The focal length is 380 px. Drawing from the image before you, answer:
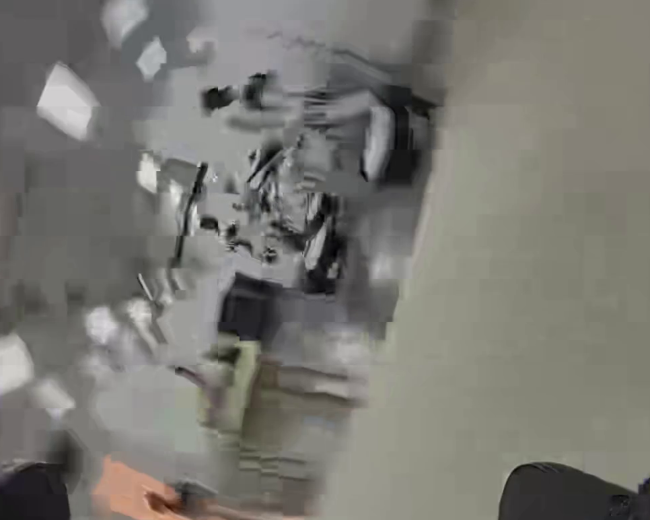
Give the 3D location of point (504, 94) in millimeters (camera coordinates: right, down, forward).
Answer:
(410, -371, 758)

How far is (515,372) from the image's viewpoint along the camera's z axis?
0.50 m

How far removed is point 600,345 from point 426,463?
1.214 ft

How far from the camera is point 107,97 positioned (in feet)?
17.29

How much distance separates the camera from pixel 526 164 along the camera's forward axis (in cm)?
63.4

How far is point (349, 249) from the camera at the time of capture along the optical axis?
3729 mm

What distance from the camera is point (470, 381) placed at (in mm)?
596

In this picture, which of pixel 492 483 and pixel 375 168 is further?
pixel 375 168

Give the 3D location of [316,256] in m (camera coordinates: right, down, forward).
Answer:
(-0.080, -0.037, 3.721)

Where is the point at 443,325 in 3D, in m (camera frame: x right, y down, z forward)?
(0.247, 0.133, 0.761)

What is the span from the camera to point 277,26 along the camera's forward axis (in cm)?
301.7

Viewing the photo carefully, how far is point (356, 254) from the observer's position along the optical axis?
3.45 meters

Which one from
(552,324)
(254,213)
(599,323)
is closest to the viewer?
(599,323)

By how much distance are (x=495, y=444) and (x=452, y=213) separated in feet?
1.84

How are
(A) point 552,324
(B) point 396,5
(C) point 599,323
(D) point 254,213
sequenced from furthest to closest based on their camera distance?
1. (D) point 254,213
2. (B) point 396,5
3. (A) point 552,324
4. (C) point 599,323

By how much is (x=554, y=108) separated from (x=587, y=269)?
1.036ft

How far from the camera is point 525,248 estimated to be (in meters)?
0.58

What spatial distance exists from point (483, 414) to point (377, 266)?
225.2 cm

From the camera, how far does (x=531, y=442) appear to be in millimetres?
411

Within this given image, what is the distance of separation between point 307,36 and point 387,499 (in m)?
3.47

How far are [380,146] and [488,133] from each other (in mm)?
1684

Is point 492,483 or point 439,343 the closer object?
point 492,483

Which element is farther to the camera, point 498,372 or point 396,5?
point 396,5
